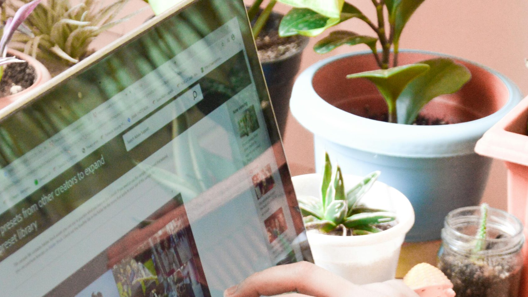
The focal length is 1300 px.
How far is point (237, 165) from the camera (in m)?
0.907
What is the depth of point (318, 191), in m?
1.073
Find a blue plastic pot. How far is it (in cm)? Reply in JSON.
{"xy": [402, 145], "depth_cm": 107.6}
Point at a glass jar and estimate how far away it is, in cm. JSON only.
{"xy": [481, 272], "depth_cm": 103.2}
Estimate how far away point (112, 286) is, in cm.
82.0
